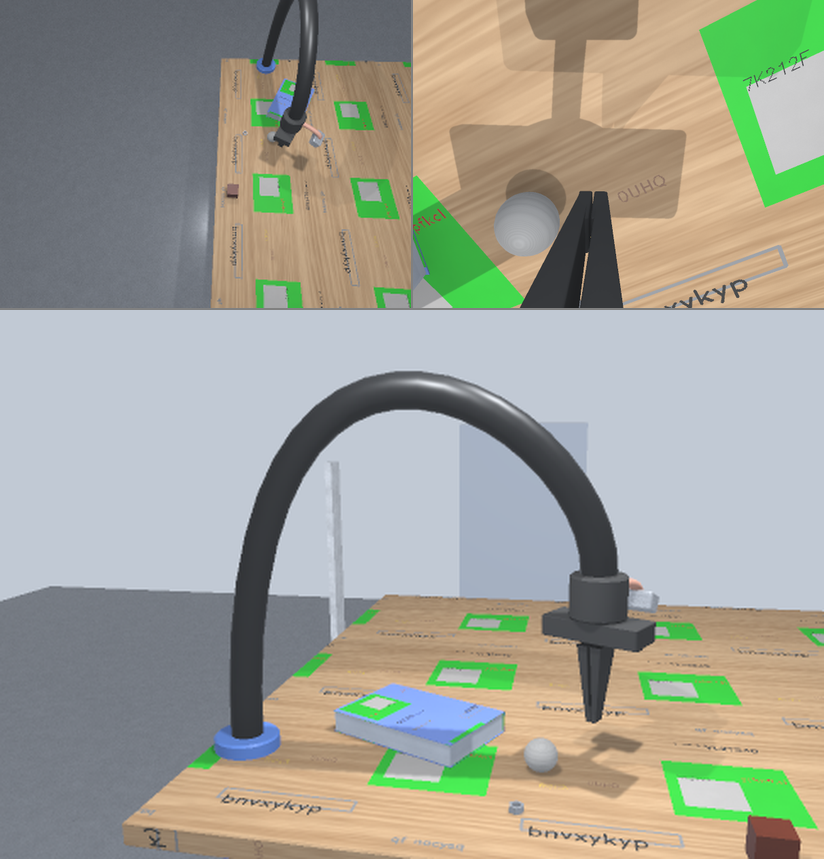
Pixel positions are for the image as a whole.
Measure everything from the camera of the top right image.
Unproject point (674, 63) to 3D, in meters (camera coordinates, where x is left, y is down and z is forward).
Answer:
(-0.035, -0.056, 0.188)

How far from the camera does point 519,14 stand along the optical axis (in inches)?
6.94

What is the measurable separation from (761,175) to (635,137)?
0.314ft

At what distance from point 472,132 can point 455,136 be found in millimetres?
12

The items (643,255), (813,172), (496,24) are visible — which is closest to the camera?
(496,24)

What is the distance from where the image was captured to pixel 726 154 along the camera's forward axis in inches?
8.36

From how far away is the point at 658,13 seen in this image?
176 mm

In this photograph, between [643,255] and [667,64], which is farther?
[643,255]

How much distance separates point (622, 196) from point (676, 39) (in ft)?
0.37

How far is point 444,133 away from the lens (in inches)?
8.09

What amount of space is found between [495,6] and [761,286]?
29.1 centimetres

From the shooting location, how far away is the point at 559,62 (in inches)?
7.36

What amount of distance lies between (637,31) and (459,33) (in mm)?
105

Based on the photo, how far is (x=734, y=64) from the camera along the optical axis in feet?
0.62

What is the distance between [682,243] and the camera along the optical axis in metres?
0.24

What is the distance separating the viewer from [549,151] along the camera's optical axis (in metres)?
0.21

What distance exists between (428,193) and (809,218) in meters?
0.29

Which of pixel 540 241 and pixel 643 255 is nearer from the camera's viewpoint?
pixel 540 241

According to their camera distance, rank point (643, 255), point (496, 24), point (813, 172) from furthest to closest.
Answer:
point (643, 255) → point (813, 172) → point (496, 24)

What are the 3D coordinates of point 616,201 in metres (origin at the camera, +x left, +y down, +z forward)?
(0.002, 0.035, 0.228)

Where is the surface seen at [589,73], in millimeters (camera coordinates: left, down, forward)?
(18, -50, 190)

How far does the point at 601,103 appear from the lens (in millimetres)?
198
